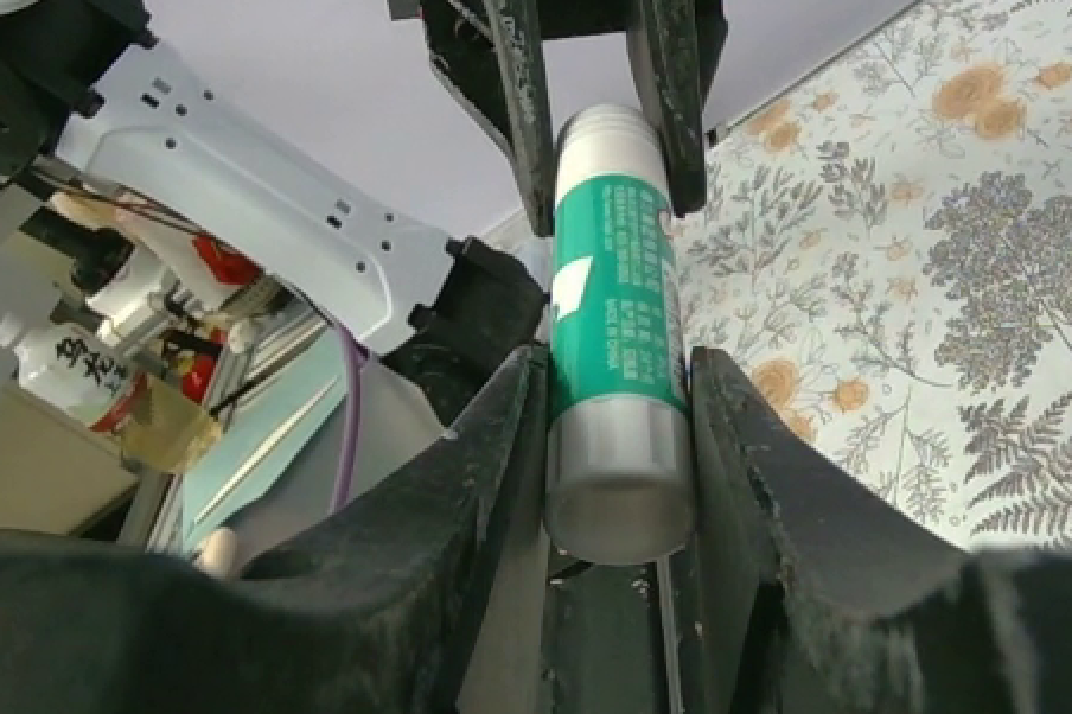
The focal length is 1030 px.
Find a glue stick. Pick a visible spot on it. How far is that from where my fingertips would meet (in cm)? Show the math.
Where the fingertips would meet: pixel (623, 366), depth ≈ 14.9 cm
Glue stick: pixel (622, 487), depth ≈ 12.1 cm
Ahead = object depth - fingertip depth = 12.1 - 14.9 = -2.8 cm
Right of the fingertips ≈ 0.0 cm
Down from the fingertips ≈ 1.1 cm
Total distance = sqrt(ahead^2 + right^2 + down^2) = sqrt((-2.8)^2 + 0.0^2 + 1.1^2) = 3.0 cm
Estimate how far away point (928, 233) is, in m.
0.563
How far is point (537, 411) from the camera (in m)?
0.120
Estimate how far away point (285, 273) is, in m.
0.527
